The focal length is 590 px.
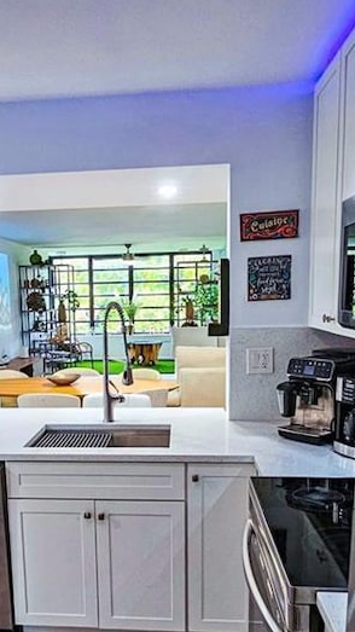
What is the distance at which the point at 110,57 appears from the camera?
2.41m

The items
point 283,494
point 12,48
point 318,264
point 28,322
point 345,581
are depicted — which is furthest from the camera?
point 28,322

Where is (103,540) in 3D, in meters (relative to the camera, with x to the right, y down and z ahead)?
(-0.31, 0.96, 2.38)

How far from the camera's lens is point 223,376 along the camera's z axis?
4520 millimetres

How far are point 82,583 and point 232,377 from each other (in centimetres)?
120

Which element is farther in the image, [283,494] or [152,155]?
[152,155]

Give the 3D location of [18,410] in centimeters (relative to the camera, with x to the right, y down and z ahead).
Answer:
(-91, 55, 325)

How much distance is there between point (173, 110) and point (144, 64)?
1.26 ft

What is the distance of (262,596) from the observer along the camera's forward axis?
159 centimetres

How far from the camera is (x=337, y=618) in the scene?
1.19 m

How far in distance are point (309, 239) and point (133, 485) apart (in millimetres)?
1377

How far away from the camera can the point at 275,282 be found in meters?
2.89

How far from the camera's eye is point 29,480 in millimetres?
2379

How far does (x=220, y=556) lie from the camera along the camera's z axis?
7.82 ft

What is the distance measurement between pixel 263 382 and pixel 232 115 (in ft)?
4.07

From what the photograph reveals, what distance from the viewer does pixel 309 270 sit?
2852 mm

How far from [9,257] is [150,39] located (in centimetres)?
733

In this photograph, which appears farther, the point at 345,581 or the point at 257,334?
the point at 257,334

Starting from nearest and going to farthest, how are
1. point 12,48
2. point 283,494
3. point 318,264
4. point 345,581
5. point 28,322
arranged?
point 345,581 < point 283,494 < point 12,48 < point 318,264 < point 28,322

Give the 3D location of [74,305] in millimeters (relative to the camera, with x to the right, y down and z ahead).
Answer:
(-2019, -159, 11383)

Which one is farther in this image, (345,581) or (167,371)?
(167,371)

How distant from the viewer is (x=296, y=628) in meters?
1.28

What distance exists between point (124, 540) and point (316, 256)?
4.86 feet
